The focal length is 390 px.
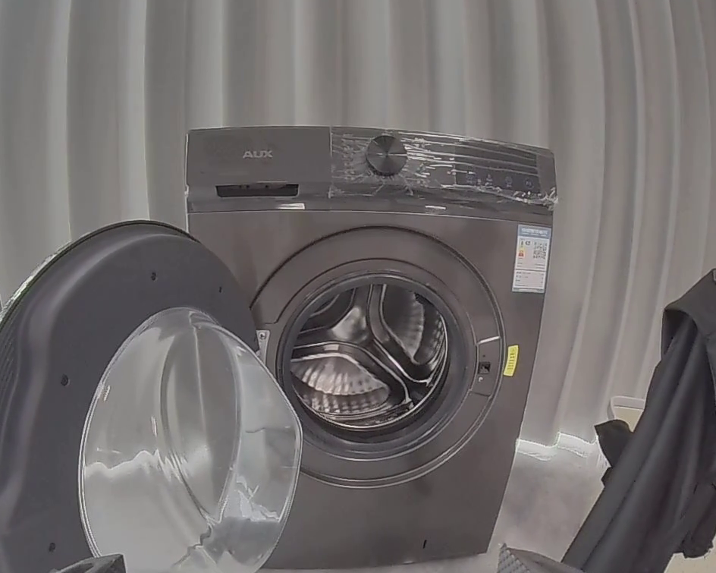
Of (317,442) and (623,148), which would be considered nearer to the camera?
(317,442)

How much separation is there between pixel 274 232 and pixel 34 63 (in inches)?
34.75

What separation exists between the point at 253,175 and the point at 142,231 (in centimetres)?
26.3

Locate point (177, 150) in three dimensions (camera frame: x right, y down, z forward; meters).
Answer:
(-0.436, -0.352, 0.910)

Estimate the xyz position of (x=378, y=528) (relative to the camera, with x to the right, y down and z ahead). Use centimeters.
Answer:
(5.0, 46.6, 67.8)

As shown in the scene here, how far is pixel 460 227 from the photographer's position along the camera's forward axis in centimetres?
61.4

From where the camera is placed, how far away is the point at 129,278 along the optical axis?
28.6 centimetres

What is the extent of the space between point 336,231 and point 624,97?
45.72 inches

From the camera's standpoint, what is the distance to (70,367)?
0.221 meters

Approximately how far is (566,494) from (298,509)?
2.689ft

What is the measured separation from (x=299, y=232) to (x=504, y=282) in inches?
13.31

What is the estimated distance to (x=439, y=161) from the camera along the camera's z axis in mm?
592

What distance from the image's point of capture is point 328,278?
602 mm

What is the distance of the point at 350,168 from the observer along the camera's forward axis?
56.9 centimetres

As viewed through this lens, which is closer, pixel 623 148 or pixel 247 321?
pixel 247 321

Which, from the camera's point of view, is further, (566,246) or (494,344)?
(566,246)

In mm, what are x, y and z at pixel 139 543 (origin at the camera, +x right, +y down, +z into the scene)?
(-169, 198, 235)

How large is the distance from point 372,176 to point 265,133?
16.5 cm

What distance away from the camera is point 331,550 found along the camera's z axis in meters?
0.671

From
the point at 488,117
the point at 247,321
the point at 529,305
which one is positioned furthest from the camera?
the point at 488,117

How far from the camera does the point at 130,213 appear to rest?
2.955 ft

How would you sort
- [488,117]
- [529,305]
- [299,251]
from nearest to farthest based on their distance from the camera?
[299,251] → [529,305] → [488,117]

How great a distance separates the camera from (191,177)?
0.533 metres
